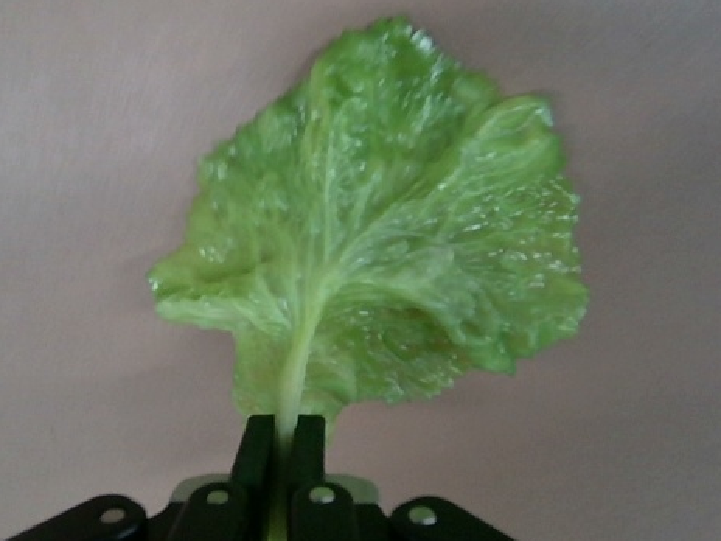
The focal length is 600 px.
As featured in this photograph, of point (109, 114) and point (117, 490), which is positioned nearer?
point (109, 114)

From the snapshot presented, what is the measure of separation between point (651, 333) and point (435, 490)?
0.318 ft

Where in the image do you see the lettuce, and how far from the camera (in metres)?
(395, 240), 0.166 metres

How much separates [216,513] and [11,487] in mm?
166

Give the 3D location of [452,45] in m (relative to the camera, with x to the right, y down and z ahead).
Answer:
(0.028, -0.069, 0.185)

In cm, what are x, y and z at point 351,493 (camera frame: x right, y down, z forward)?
(-0.2, 4.6, 12.5)

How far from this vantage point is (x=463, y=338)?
0.571 feet

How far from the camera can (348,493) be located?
0.123 m

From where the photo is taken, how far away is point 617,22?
0.184 meters

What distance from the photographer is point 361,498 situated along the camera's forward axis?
132mm

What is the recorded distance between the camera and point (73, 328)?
211 millimetres

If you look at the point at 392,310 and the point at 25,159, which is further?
the point at 25,159

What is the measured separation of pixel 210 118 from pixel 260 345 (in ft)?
0.249

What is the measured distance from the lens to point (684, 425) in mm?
227

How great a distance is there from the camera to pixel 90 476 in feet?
0.754

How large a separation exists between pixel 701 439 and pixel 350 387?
143 millimetres

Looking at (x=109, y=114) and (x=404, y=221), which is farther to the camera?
(x=109, y=114)

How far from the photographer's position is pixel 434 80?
17.3cm
